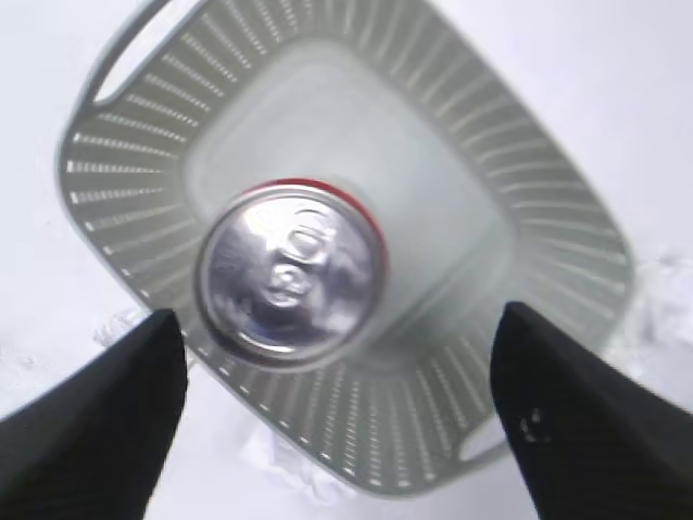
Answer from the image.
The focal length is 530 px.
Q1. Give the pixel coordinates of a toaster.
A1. no toaster in view

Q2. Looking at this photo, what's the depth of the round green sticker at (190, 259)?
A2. no round green sticker in view

